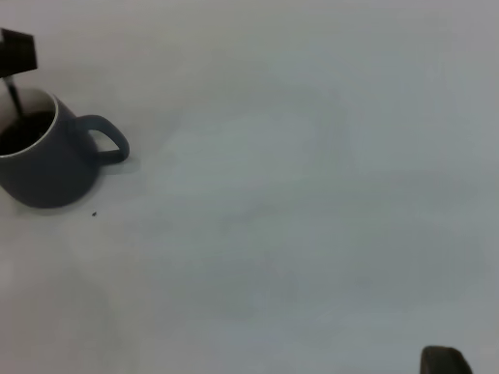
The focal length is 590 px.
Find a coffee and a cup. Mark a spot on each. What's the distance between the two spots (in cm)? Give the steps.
Coffee: pixel (26, 129), depth ≈ 55.1 cm
Cup: pixel (48, 172), depth ≈ 52.2 cm
Difference in the image plane ≈ 5.3 cm
Depth difference = 55.1 - 52.2 = 2.9 cm
Total distance = √(difference in the image plane² + depth difference²) = √(5.3² + 2.9²) = 6.0 cm
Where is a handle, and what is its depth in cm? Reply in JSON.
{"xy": [89, 122], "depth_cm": 53.6}
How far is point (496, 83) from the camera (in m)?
0.599
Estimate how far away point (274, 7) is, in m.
0.673
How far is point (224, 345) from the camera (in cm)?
48.6
